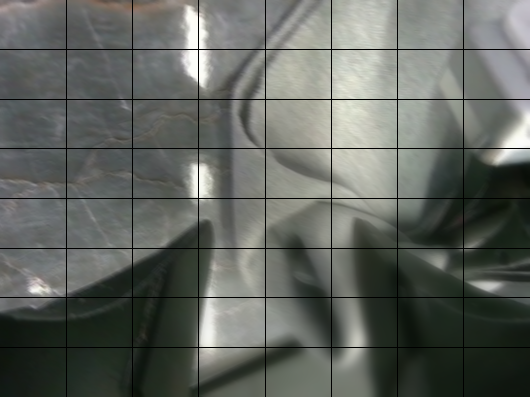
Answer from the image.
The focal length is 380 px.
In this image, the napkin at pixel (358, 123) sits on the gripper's right.
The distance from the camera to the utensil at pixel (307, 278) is one hundred ninety-six millimetres.
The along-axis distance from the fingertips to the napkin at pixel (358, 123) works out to fifty-eight millimetres.
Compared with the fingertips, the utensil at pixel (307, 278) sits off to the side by thirteen millimetres to the right.
